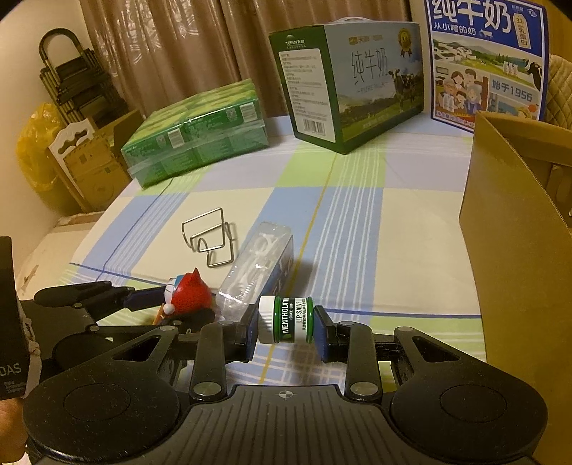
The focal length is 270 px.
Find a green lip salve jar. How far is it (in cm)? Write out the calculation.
Pixel: (285, 318)
Edge pixels: (286, 297), (286, 342)
Apparent size = 342 − 297 = 45 px
Physical size ≈ 2.4 cm
Depth = focal length × physical size / apparent size = 270 × 2.4 / 45 = 14.4 cm
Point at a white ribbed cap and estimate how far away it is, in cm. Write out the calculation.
Pixel: (267, 338)
Edge pixels: (265, 343), (267, 295)
Apparent size = √((267 − 265)² + (343 − 295)²) = 48 px
Physical size ≈ 2.5 cm
Depth = focal length × physical size / apparent size = 270 × 2.5 / 48 = 14.1 cm
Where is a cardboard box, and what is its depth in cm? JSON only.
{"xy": [352, 78], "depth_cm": 31.8}
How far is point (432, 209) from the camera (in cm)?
27.6
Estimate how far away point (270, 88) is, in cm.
122.1
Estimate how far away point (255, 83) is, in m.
1.160
